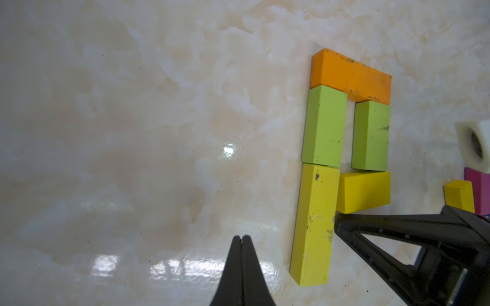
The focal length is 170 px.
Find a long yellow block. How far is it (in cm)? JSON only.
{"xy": [315, 225], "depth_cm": 13.6}
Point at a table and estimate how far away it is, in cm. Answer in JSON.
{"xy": [132, 132], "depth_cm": 10.6}
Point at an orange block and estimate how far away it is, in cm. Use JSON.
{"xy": [350, 77], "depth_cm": 14.8}
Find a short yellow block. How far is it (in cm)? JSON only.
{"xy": [364, 192], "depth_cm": 15.4}
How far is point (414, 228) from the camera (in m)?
0.119
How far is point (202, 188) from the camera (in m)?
0.120
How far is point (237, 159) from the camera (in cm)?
12.9
